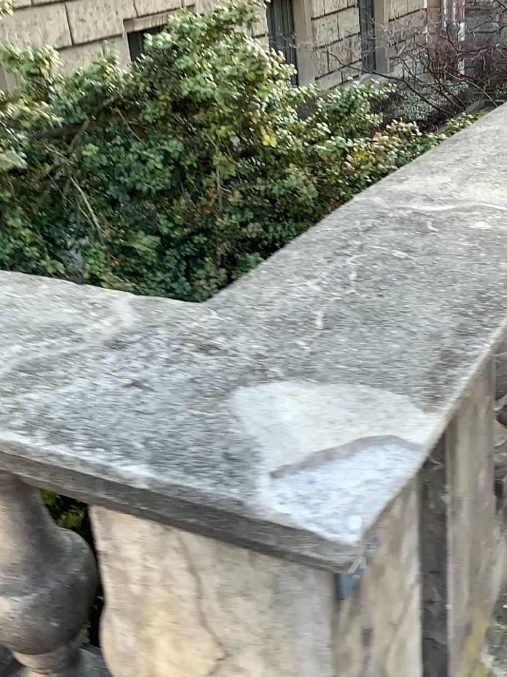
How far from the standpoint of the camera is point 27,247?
275cm

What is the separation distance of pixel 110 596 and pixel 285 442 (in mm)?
478

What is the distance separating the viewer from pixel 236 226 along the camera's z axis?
2.83 m

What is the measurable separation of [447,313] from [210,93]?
1659 mm

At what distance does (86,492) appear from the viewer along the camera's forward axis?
3.48ft

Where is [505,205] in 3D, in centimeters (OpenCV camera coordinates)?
(46, -24, 157)

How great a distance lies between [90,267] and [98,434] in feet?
6.10

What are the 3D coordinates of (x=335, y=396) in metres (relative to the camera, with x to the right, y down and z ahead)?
(0.09, 0.06, 0.97)

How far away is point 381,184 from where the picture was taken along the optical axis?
172cm

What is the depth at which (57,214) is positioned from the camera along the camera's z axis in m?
2.83

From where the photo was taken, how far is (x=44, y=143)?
2.76 m

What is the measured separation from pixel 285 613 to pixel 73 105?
2135 mm

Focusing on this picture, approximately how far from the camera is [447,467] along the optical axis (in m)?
1.50

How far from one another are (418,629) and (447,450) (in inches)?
12.3

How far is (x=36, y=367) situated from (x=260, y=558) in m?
0.36

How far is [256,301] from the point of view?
48.0 inches

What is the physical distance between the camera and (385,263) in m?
1.31

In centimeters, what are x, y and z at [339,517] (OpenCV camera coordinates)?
(8, 17, 85)
